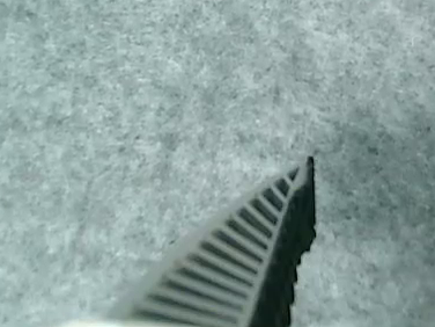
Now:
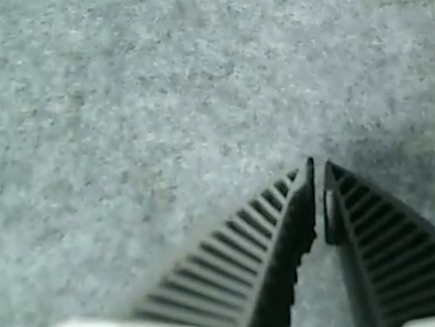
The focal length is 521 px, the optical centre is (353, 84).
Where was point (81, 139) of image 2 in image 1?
[170, 190]
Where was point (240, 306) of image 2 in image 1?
on the gripper
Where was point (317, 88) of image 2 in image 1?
[429, 189]
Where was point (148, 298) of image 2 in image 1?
on the gripper
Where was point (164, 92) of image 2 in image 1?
[264, 156]
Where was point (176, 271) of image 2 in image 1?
on the gripper
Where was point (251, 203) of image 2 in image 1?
on the gripper
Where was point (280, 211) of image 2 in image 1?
on the gripper
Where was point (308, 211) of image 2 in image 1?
on the gripper
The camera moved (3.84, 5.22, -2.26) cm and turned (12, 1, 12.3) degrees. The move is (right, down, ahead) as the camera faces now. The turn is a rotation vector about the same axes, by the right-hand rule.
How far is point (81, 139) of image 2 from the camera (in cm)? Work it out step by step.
Same point in image 1: (170, 190)
Lens distortion: small
Without the rotation = (170, 190) rotated by (-12, -1, -12.3) degrees = (187, 353)
Shift in y = 353 - 139 = 214 px
Pixels from centre = 353 - 84 = 269 px
Depth = (focal length * move down - pixels from centre * move ahead) / shift = (521 * 5.22 - 269 * (-2.26)) / 214 = (2719.62 - (-607.94)) / 214 = 3327.56 / 214 = 15.5 cm
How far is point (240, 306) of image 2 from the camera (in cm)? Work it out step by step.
Same point in image 1: it moves with the camera, so can't triangulate
Depth ~ 8.2 cm
